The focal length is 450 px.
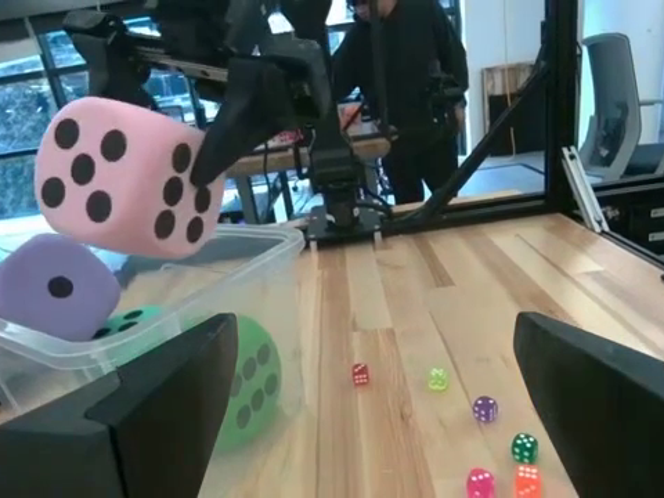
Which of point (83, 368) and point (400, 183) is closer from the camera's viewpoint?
point (83, 368)

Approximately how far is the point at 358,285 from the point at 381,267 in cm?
6.4

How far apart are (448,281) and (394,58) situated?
164.4cm

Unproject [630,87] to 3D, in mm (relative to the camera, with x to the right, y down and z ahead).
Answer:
(1350, -729, 1984)

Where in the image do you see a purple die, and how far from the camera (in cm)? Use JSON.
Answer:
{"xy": [42, 289], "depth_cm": 30.9}

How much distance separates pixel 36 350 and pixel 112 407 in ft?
0.676

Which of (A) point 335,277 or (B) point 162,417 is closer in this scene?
(B) point 162,417

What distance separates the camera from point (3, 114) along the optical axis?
442.0 centimetres

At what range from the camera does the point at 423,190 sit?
7.284 ft

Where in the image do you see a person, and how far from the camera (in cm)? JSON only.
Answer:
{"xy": [401, 69], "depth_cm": 196.4}

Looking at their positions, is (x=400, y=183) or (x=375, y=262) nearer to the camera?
(x=375, y=262)

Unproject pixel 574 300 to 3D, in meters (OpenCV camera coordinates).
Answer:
(0.260, 0.056, 0.471)

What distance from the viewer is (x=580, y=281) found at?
50.8cm

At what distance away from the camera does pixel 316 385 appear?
40.4 cm

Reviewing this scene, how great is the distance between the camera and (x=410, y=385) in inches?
15.07

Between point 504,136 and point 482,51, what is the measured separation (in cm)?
415.2

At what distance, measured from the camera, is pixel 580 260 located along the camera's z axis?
55.9 cm

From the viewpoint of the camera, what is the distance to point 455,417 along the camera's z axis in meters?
0.338

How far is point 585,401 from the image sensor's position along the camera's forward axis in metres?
0.080
